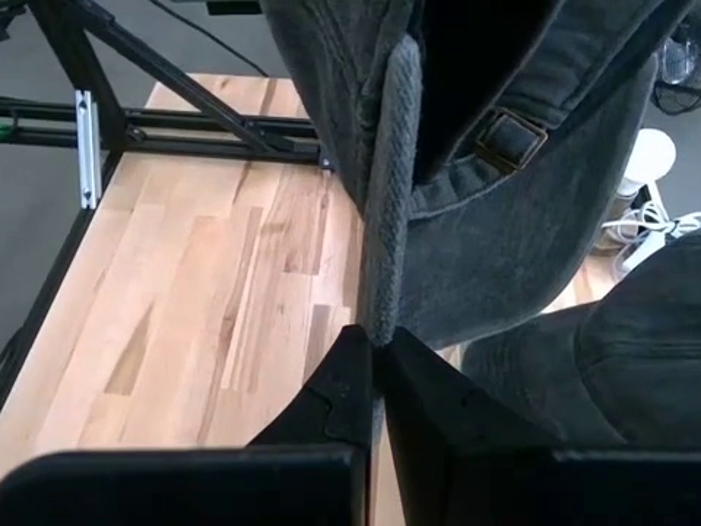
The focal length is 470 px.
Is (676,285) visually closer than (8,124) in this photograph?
Yes

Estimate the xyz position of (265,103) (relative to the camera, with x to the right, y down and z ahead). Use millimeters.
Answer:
(-138, -258, 759)

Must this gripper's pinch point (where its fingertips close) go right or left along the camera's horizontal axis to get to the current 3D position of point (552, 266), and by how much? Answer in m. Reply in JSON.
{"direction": "right", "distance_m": 0.061}

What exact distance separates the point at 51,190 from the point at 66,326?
59.05 inches

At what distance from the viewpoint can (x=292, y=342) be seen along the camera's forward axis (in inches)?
21.31

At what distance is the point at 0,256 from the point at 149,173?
1.307m

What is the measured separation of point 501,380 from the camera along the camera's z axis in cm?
31.6

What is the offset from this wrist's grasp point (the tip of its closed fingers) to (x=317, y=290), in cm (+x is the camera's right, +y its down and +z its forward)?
(-4.8, 1.4, 46.9)

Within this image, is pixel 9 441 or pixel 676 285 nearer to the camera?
pixel 676 285

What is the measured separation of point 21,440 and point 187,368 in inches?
7.04

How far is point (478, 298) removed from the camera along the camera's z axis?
0.529 ft

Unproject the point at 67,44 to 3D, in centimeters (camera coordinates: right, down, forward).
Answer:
(-33.6, -26.0, 54.8)

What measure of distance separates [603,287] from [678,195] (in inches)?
61.40

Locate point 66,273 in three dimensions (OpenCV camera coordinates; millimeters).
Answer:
(-359, 14, 584)

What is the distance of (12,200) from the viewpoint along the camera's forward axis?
1.729m

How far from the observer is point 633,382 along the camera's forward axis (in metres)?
0.269

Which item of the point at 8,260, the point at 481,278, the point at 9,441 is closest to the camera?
the point at 481,278

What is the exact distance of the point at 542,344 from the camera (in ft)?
1.049

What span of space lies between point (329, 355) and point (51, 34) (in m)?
0.633

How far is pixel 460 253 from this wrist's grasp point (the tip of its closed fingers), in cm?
5.4

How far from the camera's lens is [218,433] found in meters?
0.485

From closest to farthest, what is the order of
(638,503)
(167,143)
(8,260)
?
(638,503) → (167,143) → (8,260)

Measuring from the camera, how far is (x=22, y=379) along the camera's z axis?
1.673ft

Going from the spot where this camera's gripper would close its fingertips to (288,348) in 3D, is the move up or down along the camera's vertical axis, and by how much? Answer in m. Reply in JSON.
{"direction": "down", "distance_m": 0.078}

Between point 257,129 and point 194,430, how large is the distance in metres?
0.401

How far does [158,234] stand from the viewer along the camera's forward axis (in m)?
0.619

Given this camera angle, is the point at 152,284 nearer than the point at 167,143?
Yes
